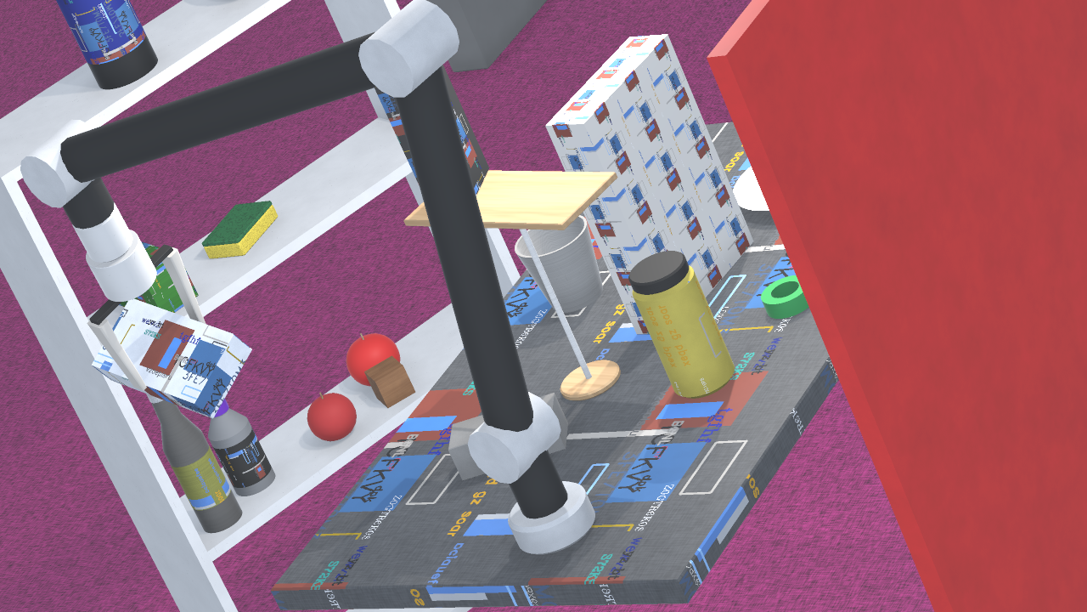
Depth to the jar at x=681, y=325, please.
roughly 3.91 m

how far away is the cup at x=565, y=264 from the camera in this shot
roughly 4.20 m

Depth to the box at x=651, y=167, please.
roughly 4.07 m

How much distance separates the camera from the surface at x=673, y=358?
roughly 3.93 m

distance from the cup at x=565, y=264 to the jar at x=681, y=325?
roughly 0.32 m

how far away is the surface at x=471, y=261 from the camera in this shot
roughly 3.63 m

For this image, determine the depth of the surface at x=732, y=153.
roughly 4.42 m

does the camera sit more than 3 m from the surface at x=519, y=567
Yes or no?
yes

